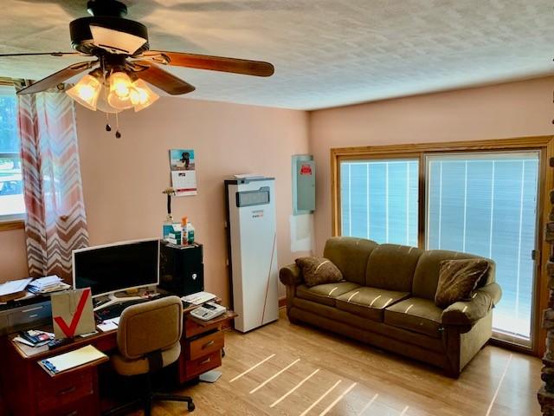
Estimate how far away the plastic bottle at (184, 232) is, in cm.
352.1
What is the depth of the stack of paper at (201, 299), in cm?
329.3
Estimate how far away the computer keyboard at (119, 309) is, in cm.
297.0
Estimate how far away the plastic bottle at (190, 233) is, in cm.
352.8
